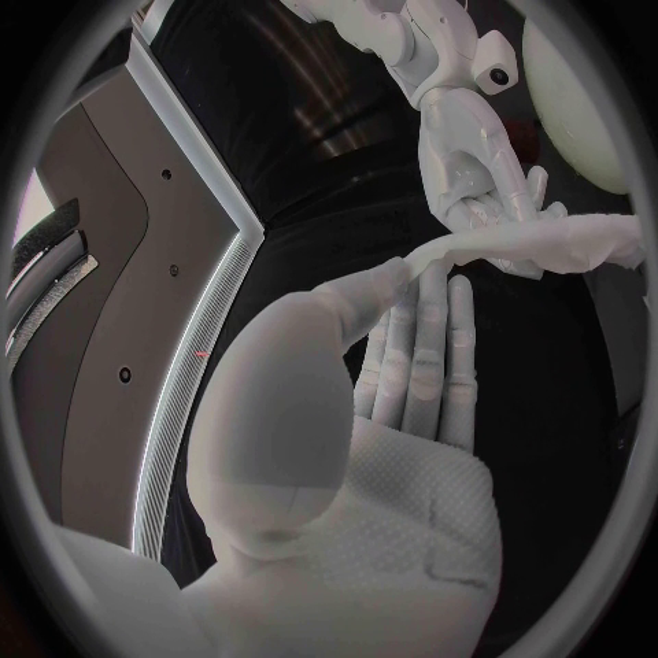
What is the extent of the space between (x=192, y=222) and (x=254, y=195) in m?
0.524

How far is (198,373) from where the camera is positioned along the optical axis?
3.138 feet

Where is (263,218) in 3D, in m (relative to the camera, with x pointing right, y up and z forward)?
(-0.561, 0.740, 1.382)

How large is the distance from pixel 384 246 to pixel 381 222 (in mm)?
145

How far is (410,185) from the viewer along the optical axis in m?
0.818

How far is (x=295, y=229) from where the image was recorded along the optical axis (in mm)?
1195

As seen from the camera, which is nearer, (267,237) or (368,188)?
(368,188)

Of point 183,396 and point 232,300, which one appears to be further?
point 232,300

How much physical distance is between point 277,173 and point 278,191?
4.34 inches

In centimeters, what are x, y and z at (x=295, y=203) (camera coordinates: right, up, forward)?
(-26.1, 73.1, 121.4)

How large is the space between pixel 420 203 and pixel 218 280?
1243 mm

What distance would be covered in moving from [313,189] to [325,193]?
89mm

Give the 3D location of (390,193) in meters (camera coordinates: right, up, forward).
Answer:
(0.316, 0.593, 0.883)

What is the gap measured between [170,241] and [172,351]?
0.519 metres

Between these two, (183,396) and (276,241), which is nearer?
(183,396)

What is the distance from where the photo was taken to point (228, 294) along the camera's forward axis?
1.141 meters

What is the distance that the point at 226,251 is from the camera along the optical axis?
3.730 ft

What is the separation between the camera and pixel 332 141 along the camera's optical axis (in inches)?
35.39

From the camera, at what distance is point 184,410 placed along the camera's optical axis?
87.7cm

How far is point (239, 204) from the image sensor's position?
120.4 cm

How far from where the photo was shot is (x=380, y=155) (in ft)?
2.859
